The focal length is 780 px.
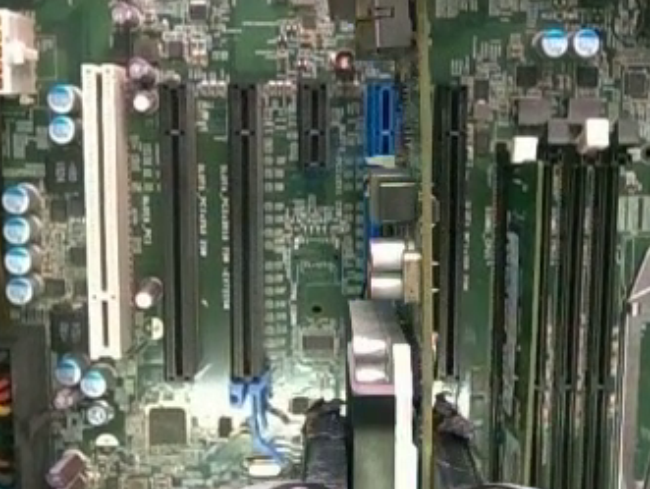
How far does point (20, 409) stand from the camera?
0.740ft

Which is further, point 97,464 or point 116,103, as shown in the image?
point 97,464

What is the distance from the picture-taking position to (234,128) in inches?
8.94

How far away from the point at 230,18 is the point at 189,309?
89mm

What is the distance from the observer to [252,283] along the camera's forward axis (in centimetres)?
23.9

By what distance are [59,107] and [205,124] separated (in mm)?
42

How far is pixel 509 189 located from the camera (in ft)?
0.756

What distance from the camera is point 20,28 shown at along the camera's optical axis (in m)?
0.217

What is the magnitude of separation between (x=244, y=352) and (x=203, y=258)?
32 millimetres

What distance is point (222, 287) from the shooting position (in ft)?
0.791

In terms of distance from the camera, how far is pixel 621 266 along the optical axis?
0.239m

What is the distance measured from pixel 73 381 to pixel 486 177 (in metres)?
0.140

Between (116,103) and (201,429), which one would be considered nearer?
(116,103)

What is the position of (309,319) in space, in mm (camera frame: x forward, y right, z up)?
(243, -5, -23)

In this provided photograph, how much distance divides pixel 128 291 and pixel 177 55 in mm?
72

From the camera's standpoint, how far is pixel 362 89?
0.759 feet

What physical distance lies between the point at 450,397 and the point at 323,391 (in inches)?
1.58

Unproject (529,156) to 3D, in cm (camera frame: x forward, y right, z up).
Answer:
(21.5, 5.7, 2.5)

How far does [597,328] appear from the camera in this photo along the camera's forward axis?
0.242m

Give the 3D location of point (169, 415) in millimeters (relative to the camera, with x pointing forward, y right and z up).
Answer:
(247, -48, -53)
